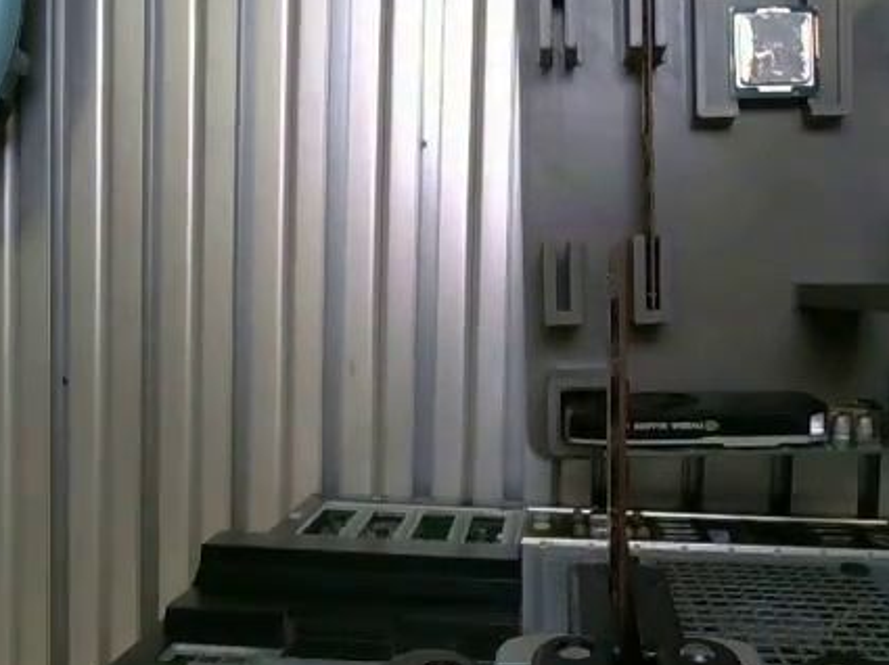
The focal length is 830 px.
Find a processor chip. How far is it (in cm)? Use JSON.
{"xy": [772, 34], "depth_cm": 33.4}
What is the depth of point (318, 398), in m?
0.357
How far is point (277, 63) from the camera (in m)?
0.350
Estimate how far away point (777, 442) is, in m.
0.281
